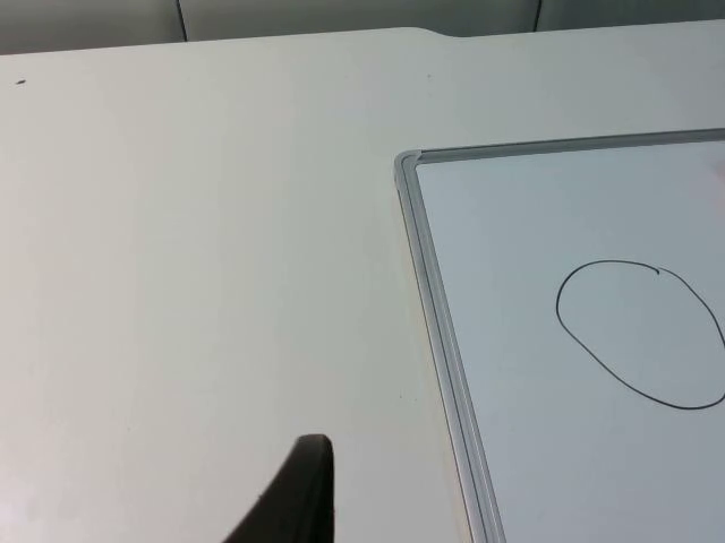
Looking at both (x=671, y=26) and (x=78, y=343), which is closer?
(x=78, y=343)

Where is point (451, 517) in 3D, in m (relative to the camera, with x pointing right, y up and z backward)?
(0.047, -0.129, -0.387)

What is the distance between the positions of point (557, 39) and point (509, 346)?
41.8 centimetres

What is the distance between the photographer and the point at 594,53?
28.02 inches

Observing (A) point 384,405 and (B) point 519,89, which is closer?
(A) point 384,405

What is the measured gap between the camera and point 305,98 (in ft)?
2.176

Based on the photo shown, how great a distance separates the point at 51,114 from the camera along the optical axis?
0.647 metres

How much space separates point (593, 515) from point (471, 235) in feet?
0.734

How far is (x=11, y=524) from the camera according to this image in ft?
1.269

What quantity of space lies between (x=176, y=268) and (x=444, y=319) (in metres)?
0.202

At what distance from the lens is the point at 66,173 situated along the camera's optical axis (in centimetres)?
59.0

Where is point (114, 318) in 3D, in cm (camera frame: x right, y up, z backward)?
(-17.4, -2.4, -48.4)

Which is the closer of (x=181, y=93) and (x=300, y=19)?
(x=181, y=93)

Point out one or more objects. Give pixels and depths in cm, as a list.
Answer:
- bare white table [204, 249]: 52.9 cm

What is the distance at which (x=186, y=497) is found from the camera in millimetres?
397

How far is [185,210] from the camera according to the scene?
0.557 metres

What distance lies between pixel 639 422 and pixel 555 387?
0.170 feet

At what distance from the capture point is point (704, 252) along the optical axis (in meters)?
0.516
